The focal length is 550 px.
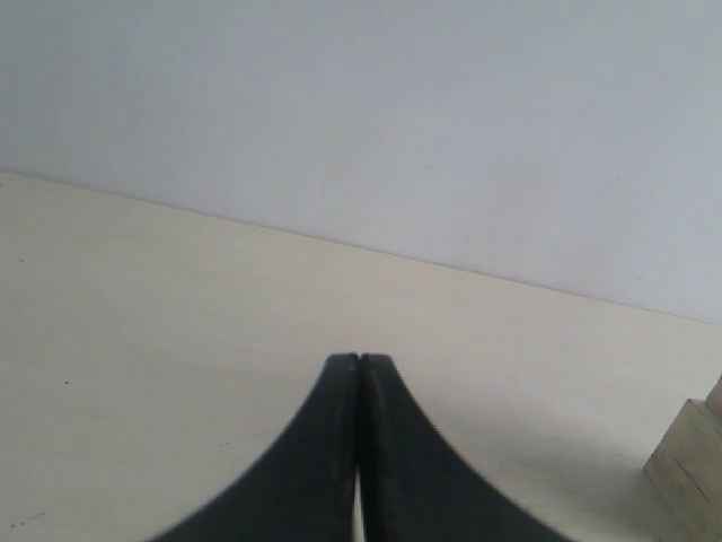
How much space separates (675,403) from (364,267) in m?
0.359

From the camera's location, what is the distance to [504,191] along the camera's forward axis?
68.8 cm

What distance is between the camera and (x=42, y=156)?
2.168 feet

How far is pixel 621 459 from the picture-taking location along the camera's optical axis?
47.4 cm

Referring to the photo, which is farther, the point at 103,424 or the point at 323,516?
the point at 103,424

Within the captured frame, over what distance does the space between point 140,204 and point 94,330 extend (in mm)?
254

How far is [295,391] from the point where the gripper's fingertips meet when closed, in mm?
343

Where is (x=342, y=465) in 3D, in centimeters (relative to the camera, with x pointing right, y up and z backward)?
(-0.2, -3.0, -7.6)

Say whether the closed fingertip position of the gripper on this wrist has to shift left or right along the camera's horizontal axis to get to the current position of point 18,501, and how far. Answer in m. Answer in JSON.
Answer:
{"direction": "left", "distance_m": 0.193}

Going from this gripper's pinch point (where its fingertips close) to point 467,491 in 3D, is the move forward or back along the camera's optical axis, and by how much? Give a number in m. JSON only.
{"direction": "back", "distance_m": 0.050}

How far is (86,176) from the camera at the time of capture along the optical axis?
674 millimetres

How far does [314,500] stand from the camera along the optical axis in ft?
0.216

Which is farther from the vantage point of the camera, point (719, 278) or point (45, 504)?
point (719, 278)

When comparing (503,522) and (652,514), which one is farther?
(652,514)

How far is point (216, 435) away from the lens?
1.279ft

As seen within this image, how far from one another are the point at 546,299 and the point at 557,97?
0.833 ft

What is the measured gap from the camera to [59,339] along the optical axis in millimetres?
436

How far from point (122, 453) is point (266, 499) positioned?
0.340 meters

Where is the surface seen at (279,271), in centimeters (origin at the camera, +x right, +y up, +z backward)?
(-8.9, -2.8, -61.5)

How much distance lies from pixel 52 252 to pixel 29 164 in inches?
7.37

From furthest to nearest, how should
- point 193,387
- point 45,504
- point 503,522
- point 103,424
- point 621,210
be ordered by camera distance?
1. point 621,210
2. point 193,387
3. point 103,424
4. point 45,504
5. point 503,522

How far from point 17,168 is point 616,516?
711mm

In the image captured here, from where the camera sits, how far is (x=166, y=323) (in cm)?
48.5

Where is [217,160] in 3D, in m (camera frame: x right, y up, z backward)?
(-0.170, 0.102, -0.665)

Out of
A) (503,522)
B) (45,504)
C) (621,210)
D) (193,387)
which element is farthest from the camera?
(621,210)

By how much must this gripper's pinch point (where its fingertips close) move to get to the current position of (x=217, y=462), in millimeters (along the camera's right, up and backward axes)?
(-96, -111, -250)

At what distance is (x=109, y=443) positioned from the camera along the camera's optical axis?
36.3 cm
